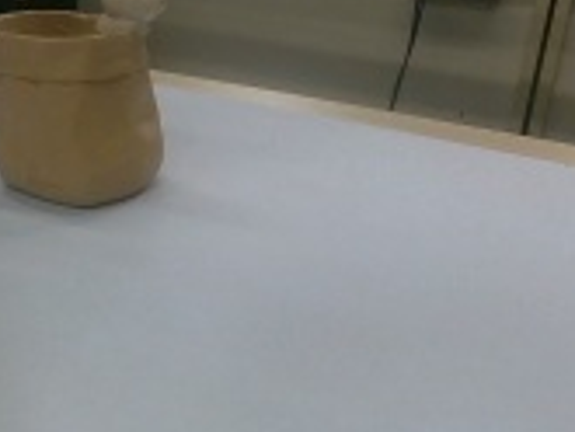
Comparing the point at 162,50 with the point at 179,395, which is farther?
the point at 162,50

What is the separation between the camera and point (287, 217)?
0.354 metres

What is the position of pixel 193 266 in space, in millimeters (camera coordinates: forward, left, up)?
(308, 39, -21)

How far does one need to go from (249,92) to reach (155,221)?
28.6cm

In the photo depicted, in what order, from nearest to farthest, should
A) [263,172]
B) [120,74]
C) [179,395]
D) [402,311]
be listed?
1. [179,395]
2. [402,311]
3. [120,74]
4. [263,172]

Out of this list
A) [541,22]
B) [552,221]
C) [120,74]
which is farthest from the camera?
[541,22]

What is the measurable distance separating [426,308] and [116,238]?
13.3 cm

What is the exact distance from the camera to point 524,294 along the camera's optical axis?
30.4cm

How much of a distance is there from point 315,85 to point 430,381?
4.737 feet

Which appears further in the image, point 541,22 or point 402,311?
point 541,22

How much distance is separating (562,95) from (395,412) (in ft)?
4.564

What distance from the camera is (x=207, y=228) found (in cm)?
33.9

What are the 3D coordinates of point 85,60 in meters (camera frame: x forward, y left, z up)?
(0.326, 0.088, 0.067)

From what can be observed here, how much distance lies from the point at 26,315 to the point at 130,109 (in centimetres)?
12.0

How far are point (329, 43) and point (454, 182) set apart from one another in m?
1.247

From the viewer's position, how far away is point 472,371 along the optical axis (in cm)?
25.5

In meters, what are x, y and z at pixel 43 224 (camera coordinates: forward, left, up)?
(0.332, 0.110, -0.004)

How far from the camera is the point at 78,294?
282 millimetres

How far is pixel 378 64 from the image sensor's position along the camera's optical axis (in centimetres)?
158.2

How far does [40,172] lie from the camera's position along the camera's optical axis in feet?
1.126

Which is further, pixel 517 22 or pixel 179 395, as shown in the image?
pixel 517 22

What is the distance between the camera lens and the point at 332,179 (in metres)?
0.398

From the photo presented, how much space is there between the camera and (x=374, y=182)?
1.304 ft
